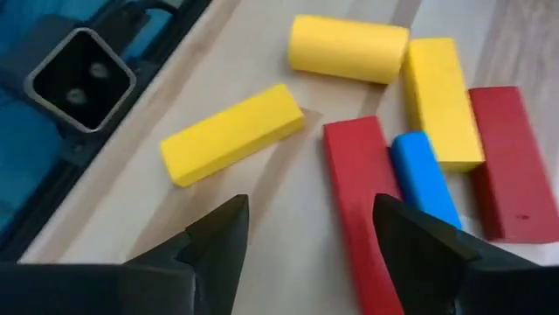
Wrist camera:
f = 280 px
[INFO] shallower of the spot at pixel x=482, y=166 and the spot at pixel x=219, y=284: The spot at pixel x=219, y=284.
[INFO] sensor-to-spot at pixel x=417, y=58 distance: 0.153 meters.
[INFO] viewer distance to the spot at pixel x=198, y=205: 0.149 meters.
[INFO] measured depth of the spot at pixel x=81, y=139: 0.164 meters.
